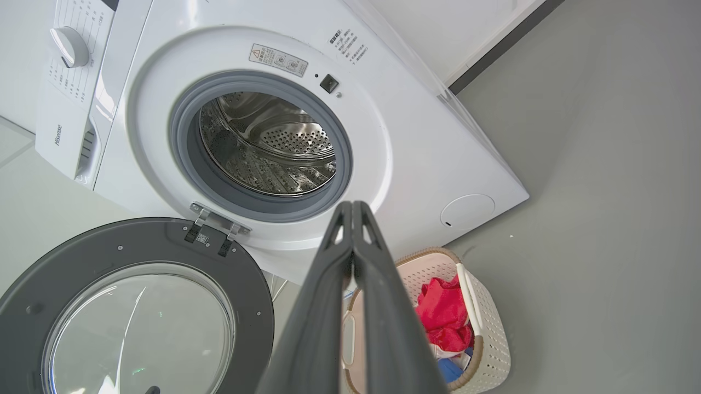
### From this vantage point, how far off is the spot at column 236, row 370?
It's about 55.2 cm away.

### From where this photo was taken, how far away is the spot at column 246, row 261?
About 62.8 cm.

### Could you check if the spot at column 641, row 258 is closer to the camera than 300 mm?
no

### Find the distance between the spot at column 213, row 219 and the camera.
Roughly 61.9 cm from the viewpoint.

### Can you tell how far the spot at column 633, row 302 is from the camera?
Looks like 37.7 cm.

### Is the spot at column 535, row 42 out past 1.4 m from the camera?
no

